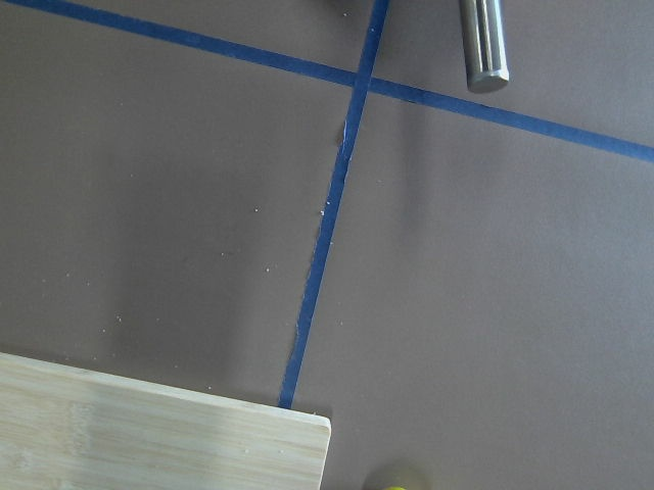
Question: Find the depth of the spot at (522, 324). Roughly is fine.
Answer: I'd say 14 inches.

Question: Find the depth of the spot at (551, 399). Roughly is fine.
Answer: I'd say 14 inches.

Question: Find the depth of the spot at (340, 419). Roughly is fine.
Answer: I'd say 14 inches.

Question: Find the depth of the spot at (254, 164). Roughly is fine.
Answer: I'd say 13 inches.

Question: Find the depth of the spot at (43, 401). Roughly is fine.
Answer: I'd say 13 inches.

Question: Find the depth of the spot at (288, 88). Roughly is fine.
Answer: I'd say 13 inches.

